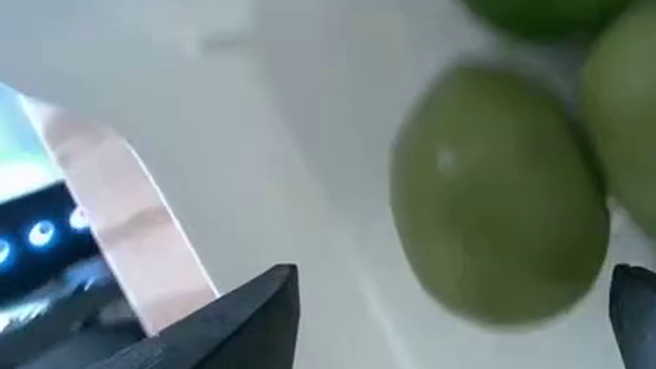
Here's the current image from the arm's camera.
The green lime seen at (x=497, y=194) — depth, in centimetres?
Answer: Its depth is about 11.3 centimetres.
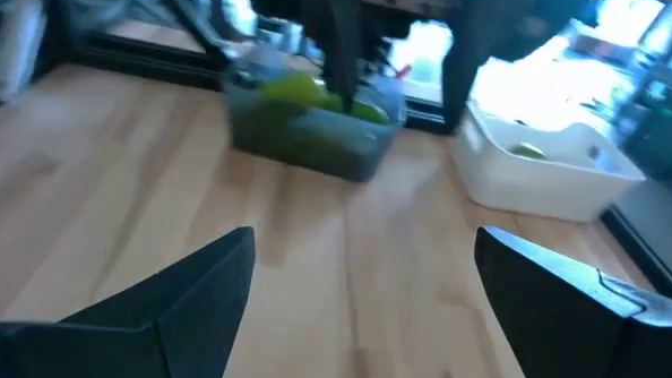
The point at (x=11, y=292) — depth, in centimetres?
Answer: Its depth is about 24.8 centimetres.
